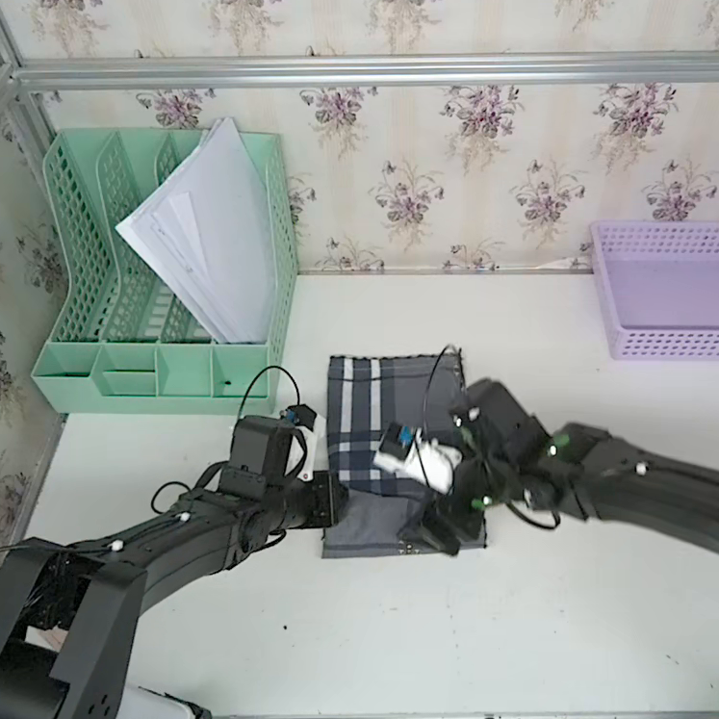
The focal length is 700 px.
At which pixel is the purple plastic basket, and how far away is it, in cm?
(671, 290), 123.3 cm
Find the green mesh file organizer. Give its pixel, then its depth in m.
(134, 339), 1.123 m
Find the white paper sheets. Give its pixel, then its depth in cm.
(211, 223), 96.3 cm
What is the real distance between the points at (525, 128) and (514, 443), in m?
0.576
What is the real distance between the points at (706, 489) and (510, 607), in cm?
41.3
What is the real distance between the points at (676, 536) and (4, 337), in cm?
89.9
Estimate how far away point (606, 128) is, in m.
1.080
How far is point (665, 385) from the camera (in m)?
1.087
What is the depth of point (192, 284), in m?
0.982
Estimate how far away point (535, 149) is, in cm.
110.4
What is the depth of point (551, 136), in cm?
108.3
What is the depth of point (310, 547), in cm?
90.3
